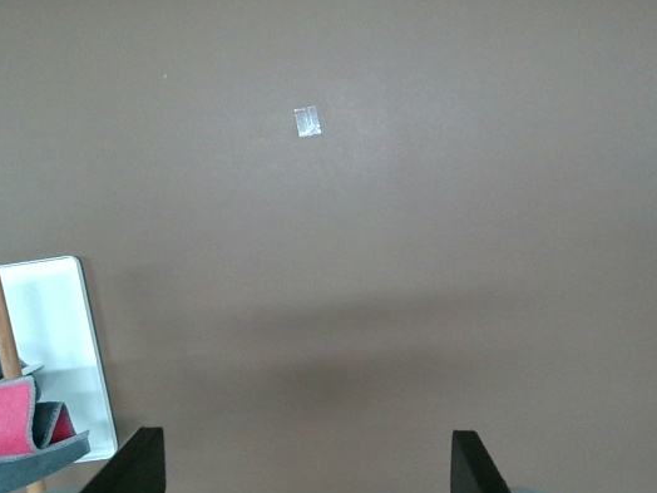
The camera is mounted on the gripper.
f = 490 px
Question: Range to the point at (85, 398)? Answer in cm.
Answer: approximately 56.9 cm

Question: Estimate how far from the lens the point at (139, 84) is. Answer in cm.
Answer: approximately 53.4 cm

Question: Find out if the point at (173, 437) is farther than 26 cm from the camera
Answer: yes

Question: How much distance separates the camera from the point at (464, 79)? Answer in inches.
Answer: approximately 20.4 in

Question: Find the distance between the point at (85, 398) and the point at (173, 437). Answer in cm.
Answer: approximately 11.2 cm

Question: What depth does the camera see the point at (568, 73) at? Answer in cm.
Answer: approximately 51.3 cm

